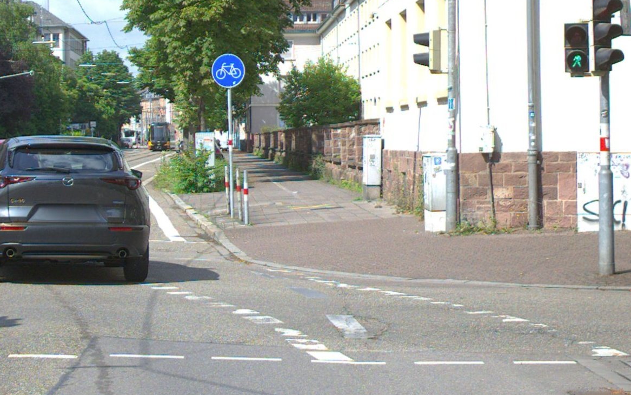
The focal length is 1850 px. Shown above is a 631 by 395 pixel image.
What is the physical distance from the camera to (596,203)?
2433 centimetres

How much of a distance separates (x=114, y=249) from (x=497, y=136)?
8.08m

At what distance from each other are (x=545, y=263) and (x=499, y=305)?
4.95 m

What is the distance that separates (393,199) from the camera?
33.8m

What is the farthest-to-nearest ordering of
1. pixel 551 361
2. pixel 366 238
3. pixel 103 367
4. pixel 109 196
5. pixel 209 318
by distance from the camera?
pixel 366 238, pixel 109 196, pixel 209 318, pixel 551 361, pixel 103 367

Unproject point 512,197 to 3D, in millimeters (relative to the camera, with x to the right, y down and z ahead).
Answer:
(2643, -8, 25002)

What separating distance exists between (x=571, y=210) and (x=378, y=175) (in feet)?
55.1

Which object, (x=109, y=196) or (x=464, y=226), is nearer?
(x=109, y=196)

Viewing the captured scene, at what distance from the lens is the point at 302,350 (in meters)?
13.7

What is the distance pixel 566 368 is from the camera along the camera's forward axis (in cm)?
1281

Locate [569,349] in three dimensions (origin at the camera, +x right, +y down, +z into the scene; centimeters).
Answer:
(187, 111, 1373)

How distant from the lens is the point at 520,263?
21.9 metres

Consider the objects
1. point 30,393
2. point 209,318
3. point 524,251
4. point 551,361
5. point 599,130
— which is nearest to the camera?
point 30,393

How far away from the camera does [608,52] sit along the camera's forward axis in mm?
19837

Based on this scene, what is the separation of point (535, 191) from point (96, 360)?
1303 cm

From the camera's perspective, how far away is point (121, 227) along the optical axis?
723 inches

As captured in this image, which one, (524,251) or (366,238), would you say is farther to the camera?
(366,238)

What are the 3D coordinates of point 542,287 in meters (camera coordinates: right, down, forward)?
(2.42, 0.95, 19.92)

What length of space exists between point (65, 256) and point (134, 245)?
0.70 metres

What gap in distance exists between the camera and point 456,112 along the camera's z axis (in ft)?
90.7

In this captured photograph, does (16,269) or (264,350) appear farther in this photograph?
(16,269)

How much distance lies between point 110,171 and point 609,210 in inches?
325

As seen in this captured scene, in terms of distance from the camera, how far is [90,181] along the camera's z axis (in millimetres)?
18309
